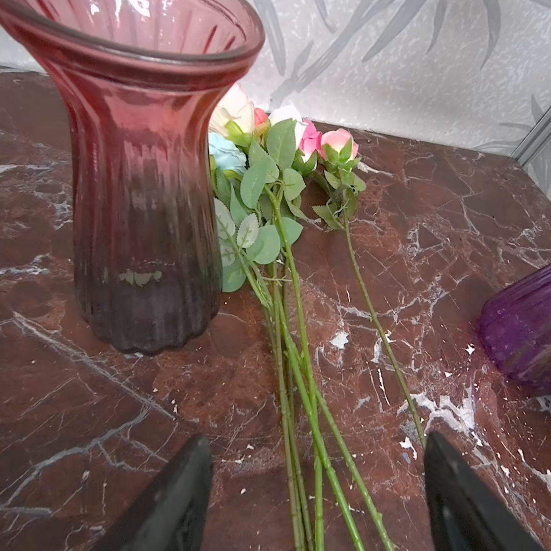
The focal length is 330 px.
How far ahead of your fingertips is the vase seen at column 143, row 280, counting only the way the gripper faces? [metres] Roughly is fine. 0.11 m
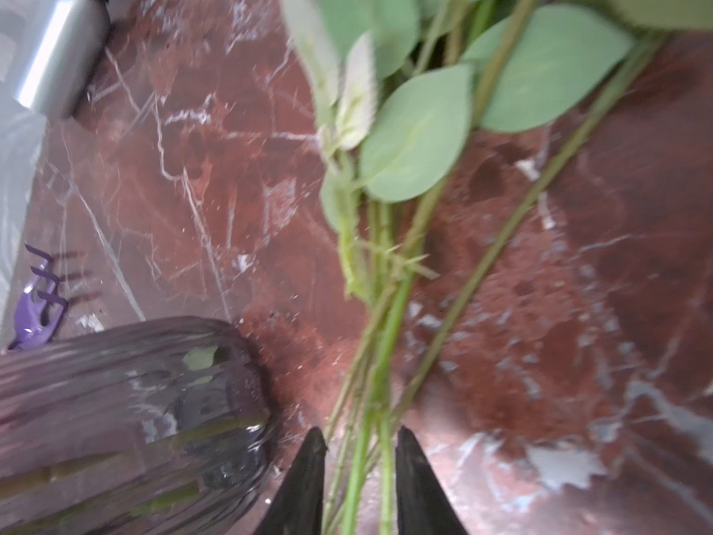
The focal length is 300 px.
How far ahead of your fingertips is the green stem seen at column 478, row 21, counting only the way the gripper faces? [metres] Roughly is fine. 0.05 m
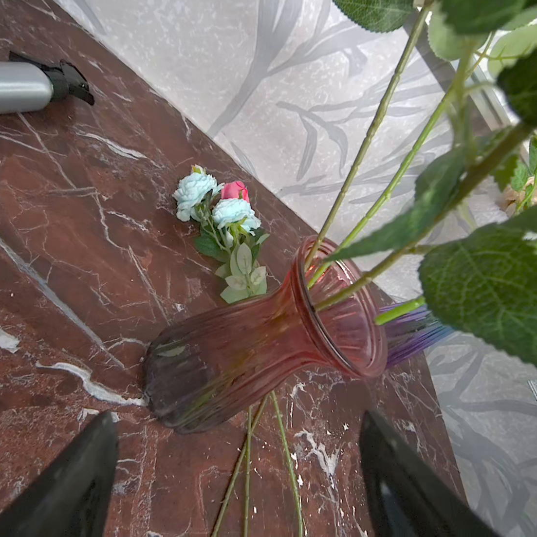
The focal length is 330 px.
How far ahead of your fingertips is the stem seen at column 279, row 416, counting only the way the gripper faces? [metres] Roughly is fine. 0.23 m
